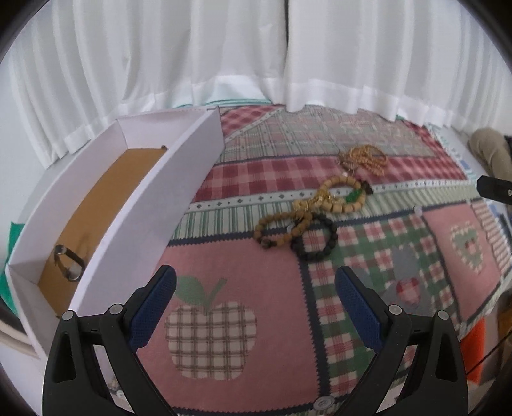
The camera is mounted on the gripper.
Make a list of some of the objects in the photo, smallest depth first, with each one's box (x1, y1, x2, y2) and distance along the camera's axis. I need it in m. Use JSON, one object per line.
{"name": "white box", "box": [6, 108, 224, 371], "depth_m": 0.188}
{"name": "patchwork tablecloth", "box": [138, 106, 510, 416], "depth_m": 0.194}
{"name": "black bead bracelet", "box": [291, 213, 338, 262], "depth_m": 0.256}
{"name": "brown bead bracelet", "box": [253, 210, 313, 249], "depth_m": 0.268}
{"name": "brown bead bracelet", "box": [293, 175, 373, 214], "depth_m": 0.290}

